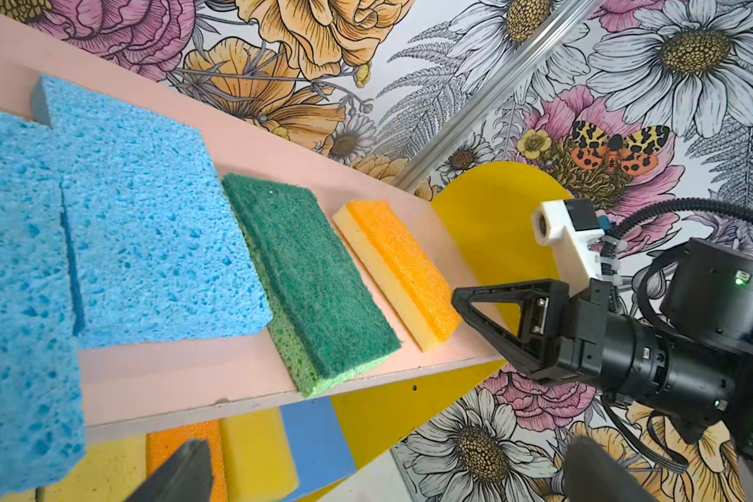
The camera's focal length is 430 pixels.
Prompt: To shift the view from the green sponge @ <332, 335> toward the blue sponge @ <160, 258>, should the camera pan left or right?
Response: left

Prompt: If your gaze crosses the photo side to side and lands on the blue sponge @ <160, 258> earlier than the green sponge @ <332, 335>, which edge is it heading toward, right or left?
Response: right

Prompt: In standard image coordinates, where y grows downward, which of the green sponge @ <332, 335> or the blue sponge @ <160, 258> has the larger y value?
Response: the green sponge

